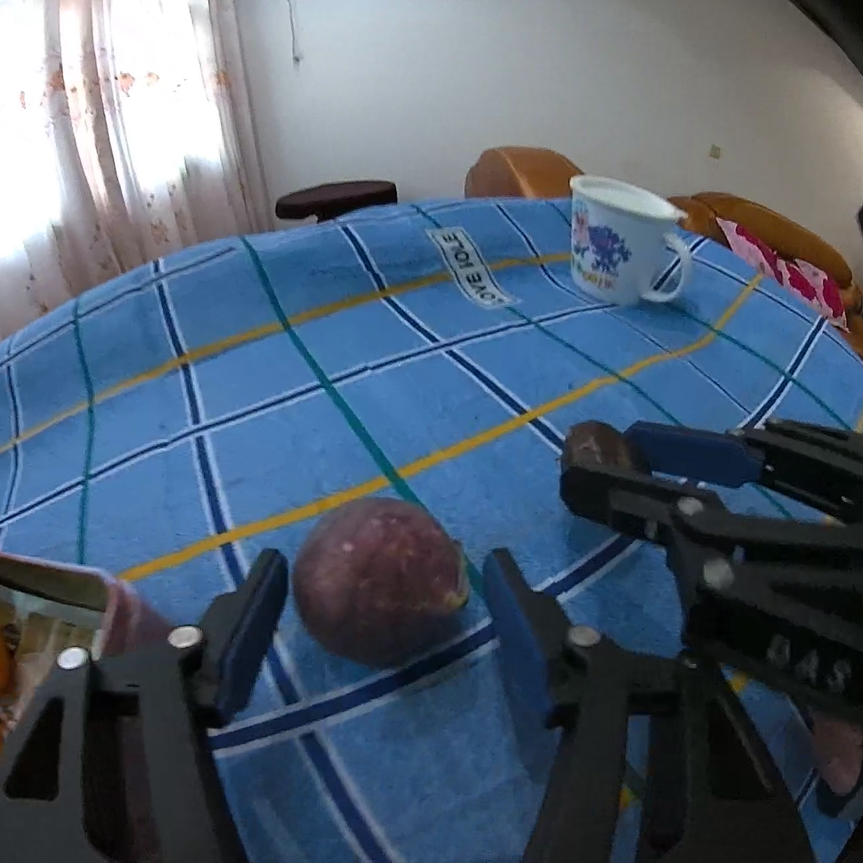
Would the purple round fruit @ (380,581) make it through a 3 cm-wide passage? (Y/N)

N

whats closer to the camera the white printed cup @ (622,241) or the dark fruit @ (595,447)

The dark fruit is closer.

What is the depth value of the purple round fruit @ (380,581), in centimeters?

It's 9.9 cm away.

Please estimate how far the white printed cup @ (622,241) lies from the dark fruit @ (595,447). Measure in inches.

Best guess: 9.1 in.

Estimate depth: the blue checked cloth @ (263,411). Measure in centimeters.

Somewhere near 21.3 cm.

